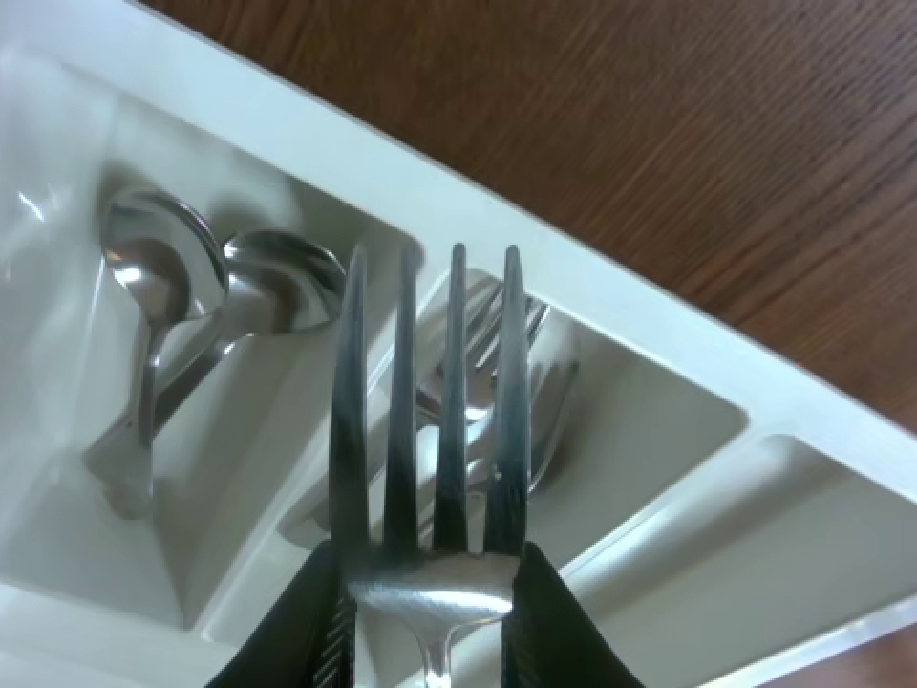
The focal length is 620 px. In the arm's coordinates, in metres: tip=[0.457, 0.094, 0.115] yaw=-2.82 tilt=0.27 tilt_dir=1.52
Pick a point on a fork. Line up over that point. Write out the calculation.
Fork: at (442, 589)
Where the gripper would land: (421, 569)
Error right in the picture: about 0.003 m
Error up in the picture: about 0.003 m
Picture right, in the arm's axes = (cos(yaw), sin(yaw)) = (cos(-2.82), sin(-2.82)) = (-0.949, -0.316)
Picture up, in the arm's axes = (-sin(yaw), cos(yaw)) = (0.316, -0.949)
Move = error right * picture right + error up * picture up = 0.003 * (-0.949, -0.316) + 0.003 * (0.316, -0.949) = (-0.002, -0.004) m
Target = tip + move = (0.457, 0.094) + (-0.002, -0.004) = (0.455, 0.090) m
Distance to move = sqrt((-0.002)^2 + (-0.004)^2) = 0.004 m
Lined up before the move (within 0.02 m)? 0.004 < 0.02, so yes
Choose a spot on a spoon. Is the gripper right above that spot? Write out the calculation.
Spoon: at (157, 241)
Where the gripper would land: (421, 569)
Error right in the picture: about -0.089 m
Error up in the picture: about -0.005 m, after correcting for the viewing angle (in raw pixels, the point is above the landing spot)
Picture right, in the arm's axes = (cos(yaw), sin(yaw)) = (cos(-2.82), sin(-2.82)) = (-0.949, -0.316)
Picture up, in the arm's axes = (-sin(yaw), cos(yaw)) = (0.316, -0.949)
Move = error right * picture right + error up * picture up = -0.089 * (-0.949, -0.316) + (-0.005) * (0.316, -0.949) = (0.083, 0.033) m
Target = tip + move = (0.457, 0.094) + (0.083, 0.033) = (0.540, 0.127) m
Distance to move = sqrt(0.083^2 + 0.033^2) = 0.089 m
Lined up (within 0.02 m)? 0.089 >= 0.02, so no
